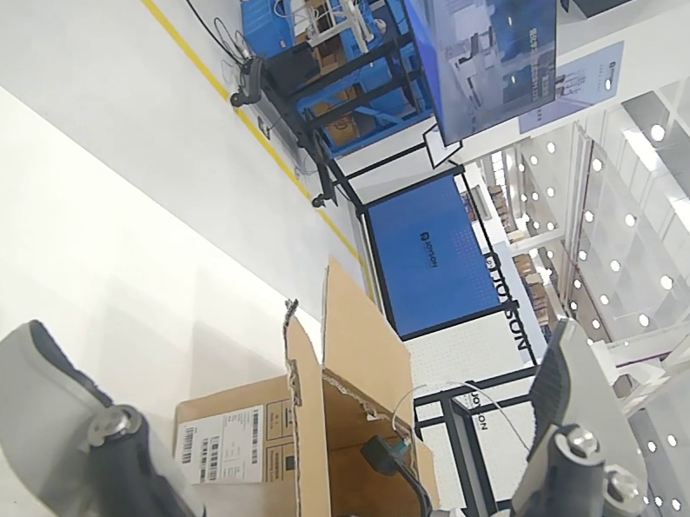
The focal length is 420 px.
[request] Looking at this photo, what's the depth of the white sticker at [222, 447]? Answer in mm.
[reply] 350 millimeters
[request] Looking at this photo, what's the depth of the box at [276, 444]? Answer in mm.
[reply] 325 millimeters
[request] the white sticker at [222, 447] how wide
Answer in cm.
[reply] 5.6 centimeters
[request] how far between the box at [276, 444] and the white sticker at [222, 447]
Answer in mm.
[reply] 58 millimeters
